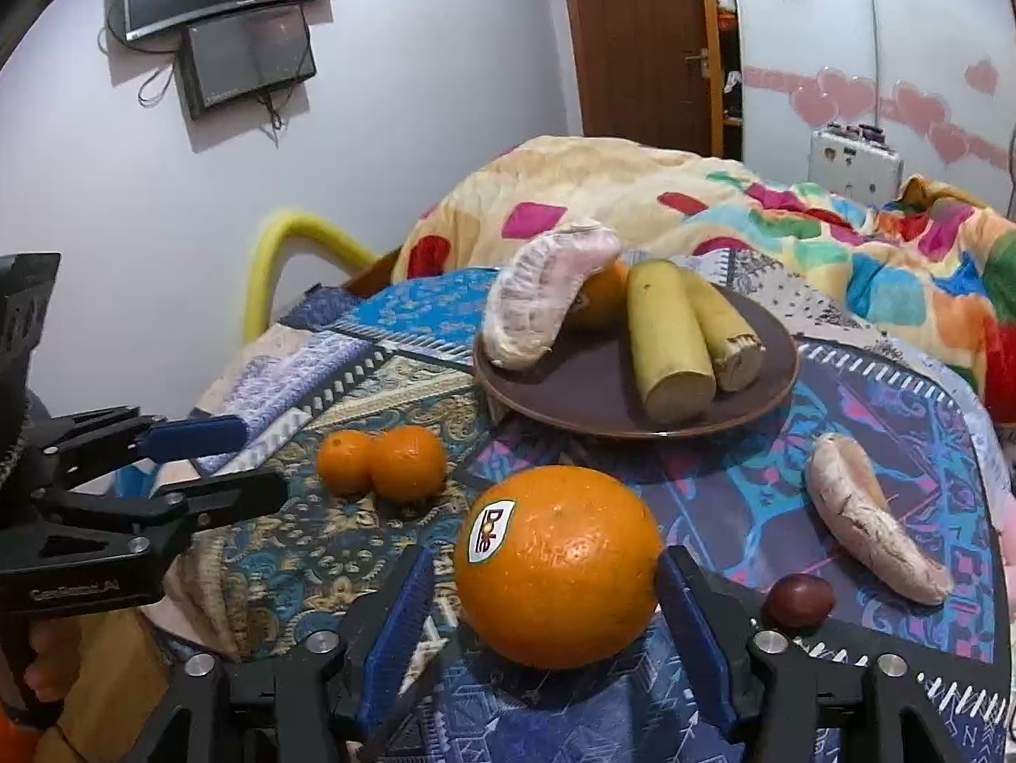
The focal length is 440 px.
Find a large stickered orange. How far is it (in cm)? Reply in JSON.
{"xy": [558, 567], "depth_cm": 11.1}
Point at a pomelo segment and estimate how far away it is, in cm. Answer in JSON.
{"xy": [541, 300], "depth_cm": 24.2}
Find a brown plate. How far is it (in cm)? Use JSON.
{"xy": [591, 397], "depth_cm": 23.6}
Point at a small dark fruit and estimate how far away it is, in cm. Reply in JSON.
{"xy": [798, 601], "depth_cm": 13.1}
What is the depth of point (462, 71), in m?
1.395
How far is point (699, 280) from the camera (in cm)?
25.8
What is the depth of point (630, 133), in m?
2.145
